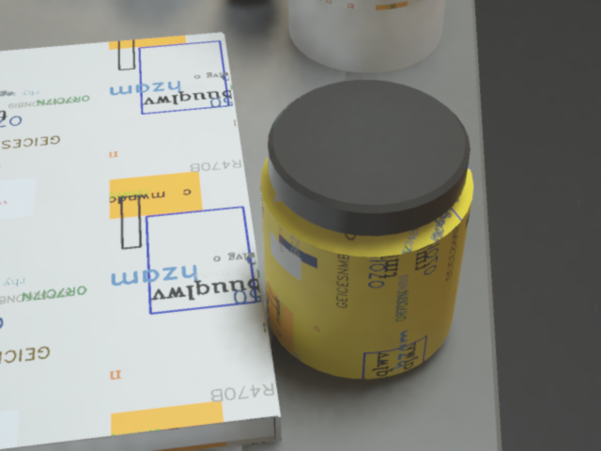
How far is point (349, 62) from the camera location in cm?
53.9

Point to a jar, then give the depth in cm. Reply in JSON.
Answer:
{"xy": [364, 225], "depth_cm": 33.6}

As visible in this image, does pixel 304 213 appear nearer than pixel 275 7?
Yes

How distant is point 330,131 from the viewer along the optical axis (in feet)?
1.175

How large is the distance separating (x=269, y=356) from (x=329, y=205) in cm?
8.1

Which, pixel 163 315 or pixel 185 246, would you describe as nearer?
pixel 163 315

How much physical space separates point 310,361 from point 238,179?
0.338 ft

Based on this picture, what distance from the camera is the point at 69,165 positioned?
465mm

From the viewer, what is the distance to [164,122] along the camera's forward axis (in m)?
0.487

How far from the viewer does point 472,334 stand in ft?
1.364

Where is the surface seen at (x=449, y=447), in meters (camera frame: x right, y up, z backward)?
(0.057, -0.084, -0.377)

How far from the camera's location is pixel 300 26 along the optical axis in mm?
546

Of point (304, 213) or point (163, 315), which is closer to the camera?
point (304, 213)

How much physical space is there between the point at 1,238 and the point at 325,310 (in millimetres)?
156

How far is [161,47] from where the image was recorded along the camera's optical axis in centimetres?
53.1

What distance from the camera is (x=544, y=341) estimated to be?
1300 mm

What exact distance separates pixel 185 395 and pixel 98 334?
0.155 feet

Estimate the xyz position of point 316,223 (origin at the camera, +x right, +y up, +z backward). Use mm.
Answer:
(6, 1, -342)
